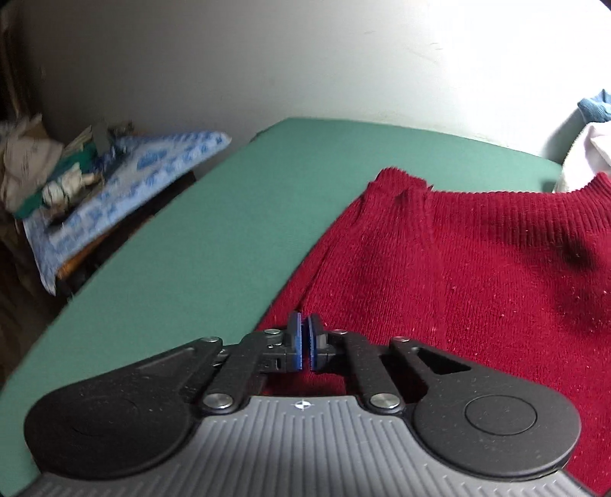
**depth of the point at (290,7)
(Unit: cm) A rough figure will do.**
37 cm.

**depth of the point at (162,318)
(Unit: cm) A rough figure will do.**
26 cm.

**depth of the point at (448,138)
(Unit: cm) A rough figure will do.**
43 cm.

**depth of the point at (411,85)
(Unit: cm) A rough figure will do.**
40 cm.

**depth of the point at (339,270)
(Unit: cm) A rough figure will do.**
24 cm.

